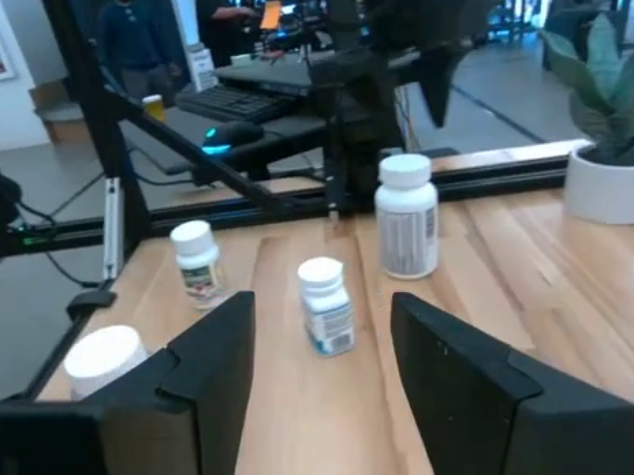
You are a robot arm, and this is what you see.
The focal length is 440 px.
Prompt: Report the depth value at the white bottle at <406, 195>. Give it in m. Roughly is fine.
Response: 0.45 metres

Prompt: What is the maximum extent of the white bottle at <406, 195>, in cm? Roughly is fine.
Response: 14 centimetres

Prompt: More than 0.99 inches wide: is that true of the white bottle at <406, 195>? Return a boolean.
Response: True

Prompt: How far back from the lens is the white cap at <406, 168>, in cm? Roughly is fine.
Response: 45 centimetres

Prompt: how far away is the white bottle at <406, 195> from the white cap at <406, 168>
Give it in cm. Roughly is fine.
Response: 3 centimetres

